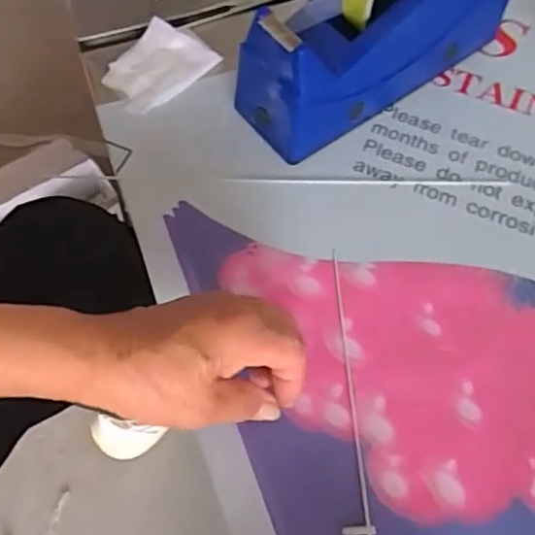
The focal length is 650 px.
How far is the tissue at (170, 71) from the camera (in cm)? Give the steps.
Endpoints: (198, 37), (129, 111)
Physical size ~ 7.8 cm
Size in the image = sqrt((198 - 129)**2 + (111 - 37)**2) = 101 px
Depth = focal length * physical size / size in the image = 650 * 7.8 / 101 = 50.2 cm
